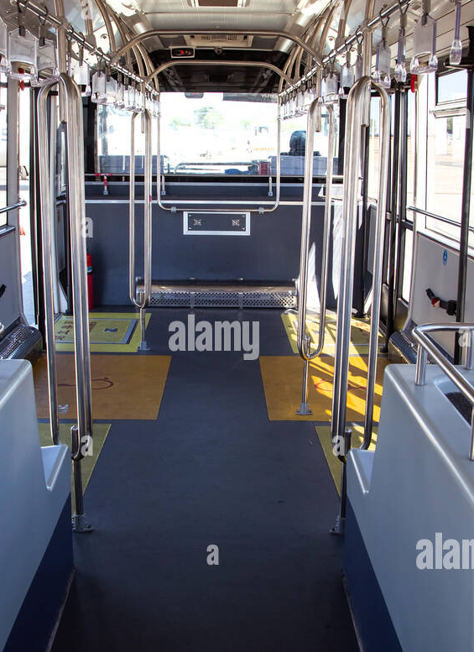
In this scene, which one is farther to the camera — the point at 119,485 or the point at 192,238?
the point at 192,238

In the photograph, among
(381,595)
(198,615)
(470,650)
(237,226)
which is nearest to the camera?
(470,650)

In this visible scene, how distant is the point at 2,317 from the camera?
748cm

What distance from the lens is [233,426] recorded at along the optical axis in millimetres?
5483

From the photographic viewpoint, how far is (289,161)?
10997 millimetres

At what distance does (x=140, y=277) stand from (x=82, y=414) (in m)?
5.68

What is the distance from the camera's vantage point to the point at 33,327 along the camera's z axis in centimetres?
803

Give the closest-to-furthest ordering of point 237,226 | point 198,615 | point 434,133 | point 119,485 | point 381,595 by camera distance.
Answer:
point 381,595
point 198,615
point 119,485
point 434,133
point 237,226

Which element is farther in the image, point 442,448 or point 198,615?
point 198,615

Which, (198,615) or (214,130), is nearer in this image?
(198,615)

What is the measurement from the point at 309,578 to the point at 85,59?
13.8ft

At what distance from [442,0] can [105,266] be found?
521 centimetres

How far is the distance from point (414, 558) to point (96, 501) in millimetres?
2357

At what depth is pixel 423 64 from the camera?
3.38 metres

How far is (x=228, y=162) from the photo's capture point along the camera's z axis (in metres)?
11.0

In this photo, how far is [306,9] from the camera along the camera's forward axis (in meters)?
6.83

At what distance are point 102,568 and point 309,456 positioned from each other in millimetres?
1739

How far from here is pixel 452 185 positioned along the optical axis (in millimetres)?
7055

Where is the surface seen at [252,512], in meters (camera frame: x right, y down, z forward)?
(0.08, 0.93, 4.19)

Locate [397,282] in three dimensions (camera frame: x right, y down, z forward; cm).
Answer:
(157, -42, 836)

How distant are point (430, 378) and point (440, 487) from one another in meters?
0.79

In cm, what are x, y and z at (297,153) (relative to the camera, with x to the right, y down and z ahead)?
(77, -220, 1105)

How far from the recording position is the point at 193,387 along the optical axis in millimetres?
6379
